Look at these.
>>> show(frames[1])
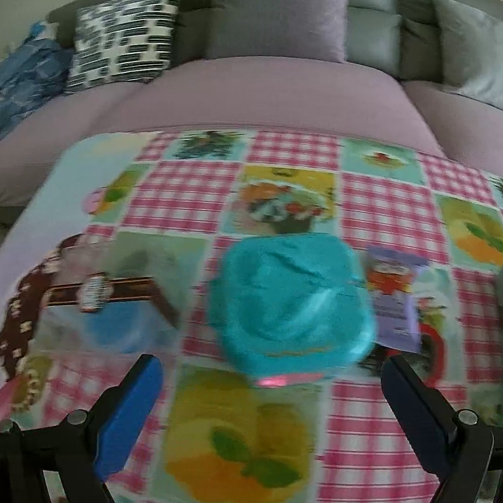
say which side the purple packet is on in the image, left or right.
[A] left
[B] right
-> B
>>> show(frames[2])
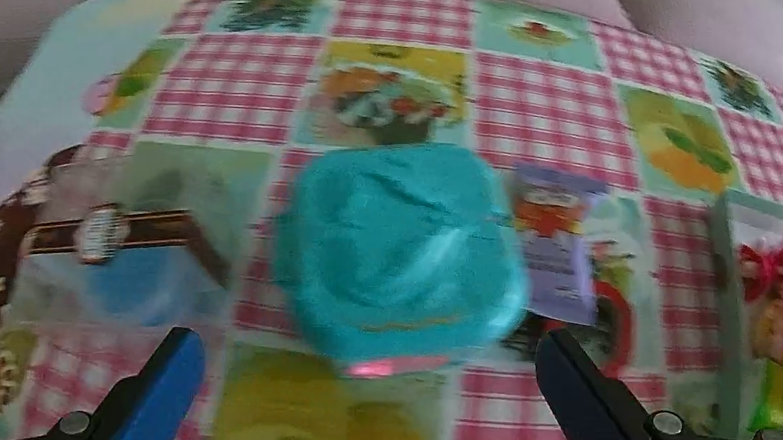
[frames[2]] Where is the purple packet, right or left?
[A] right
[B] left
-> A
